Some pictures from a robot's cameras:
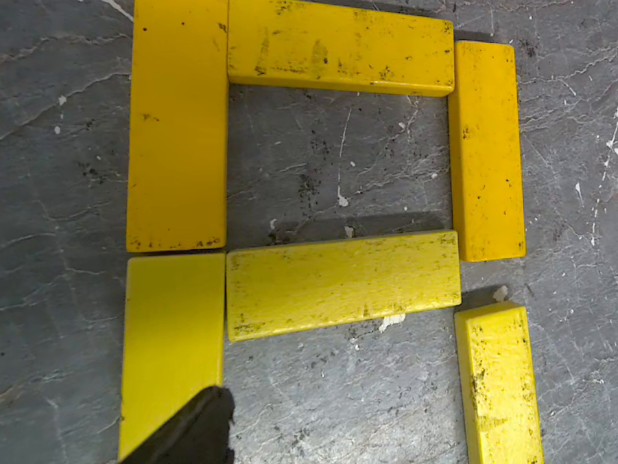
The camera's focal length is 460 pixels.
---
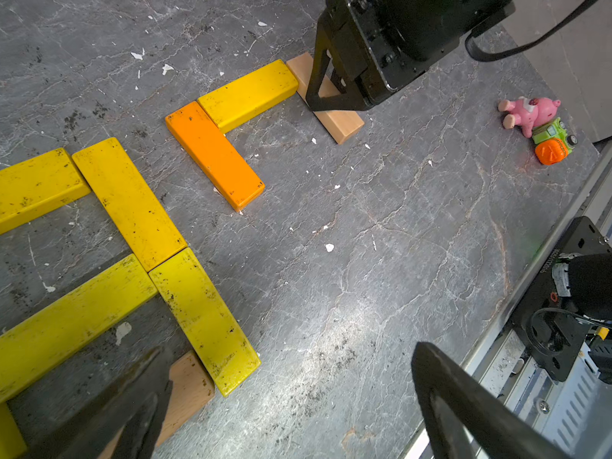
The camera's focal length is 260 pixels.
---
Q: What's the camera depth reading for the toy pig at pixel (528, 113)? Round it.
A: around 34 cm
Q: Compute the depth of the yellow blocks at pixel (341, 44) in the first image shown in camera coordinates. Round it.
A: around 18 cm
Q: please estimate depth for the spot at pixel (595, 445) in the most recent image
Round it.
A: around 27 cm
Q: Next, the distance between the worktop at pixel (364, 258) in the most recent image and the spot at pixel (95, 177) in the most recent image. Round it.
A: around 21 cm
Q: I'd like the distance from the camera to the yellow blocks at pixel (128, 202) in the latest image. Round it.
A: around 17 cm
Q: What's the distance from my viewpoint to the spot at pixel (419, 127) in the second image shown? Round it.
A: around 30 cm
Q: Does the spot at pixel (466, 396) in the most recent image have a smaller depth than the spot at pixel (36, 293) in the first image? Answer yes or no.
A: yes
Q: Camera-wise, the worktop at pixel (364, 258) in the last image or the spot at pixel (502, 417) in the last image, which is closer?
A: the spot at pixel (502, 417) in the last image
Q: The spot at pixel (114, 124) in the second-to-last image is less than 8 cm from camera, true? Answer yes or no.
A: no
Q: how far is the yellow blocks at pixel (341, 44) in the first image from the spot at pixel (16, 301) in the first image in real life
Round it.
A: around 14 cm
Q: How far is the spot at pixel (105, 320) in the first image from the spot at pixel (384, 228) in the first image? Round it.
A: around 10 cm
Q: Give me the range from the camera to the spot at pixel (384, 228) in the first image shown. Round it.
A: around 20 cm
